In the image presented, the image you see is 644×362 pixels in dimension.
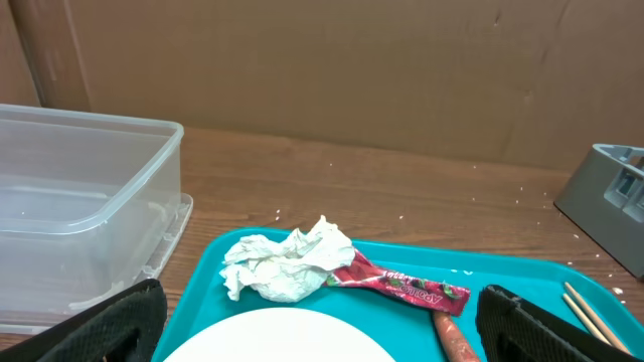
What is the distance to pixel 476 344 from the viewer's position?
276mm

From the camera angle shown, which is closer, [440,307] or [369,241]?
[440,307]

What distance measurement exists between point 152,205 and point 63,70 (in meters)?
0.464

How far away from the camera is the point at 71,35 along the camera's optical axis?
54.3cm

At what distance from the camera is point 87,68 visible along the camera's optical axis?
1.870 feet

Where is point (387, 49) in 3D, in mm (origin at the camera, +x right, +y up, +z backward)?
(106, 218, -537)

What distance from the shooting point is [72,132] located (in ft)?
1.163

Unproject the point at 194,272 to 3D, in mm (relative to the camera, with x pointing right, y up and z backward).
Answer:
(-114, -80, -288)

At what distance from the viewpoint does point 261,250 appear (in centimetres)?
28.4

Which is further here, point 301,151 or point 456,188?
point 301,151

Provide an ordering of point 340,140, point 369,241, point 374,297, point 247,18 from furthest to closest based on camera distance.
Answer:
point 340,140 → point 247,18 → point 369,241 → point 374,297

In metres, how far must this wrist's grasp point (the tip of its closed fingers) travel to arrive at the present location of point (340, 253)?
0.187

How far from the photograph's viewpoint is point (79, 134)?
1.167 ft

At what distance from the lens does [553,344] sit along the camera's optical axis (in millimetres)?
66

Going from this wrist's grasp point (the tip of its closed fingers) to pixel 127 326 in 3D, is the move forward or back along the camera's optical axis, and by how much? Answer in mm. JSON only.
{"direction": "back", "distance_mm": 18}

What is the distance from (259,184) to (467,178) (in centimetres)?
35.1

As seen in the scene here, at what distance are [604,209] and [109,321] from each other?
1.806ft

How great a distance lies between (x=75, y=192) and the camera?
1.280 ft

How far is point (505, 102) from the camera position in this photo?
573 millimetres

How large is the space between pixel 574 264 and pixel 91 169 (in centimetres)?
58.7

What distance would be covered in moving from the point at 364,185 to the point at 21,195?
433 mm

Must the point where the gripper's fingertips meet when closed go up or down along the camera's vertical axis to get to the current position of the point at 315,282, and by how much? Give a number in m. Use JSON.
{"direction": "down", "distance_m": 0.053}

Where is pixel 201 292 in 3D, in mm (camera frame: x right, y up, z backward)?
(-106, -96, -284)

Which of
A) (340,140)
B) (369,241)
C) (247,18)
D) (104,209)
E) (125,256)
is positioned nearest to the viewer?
(104,209)

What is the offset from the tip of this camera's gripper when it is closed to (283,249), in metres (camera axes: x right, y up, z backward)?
(-0.034, -0.025, -0.189)

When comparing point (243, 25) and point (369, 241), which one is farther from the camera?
point (243, 25)

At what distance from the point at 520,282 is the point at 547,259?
7.3cm
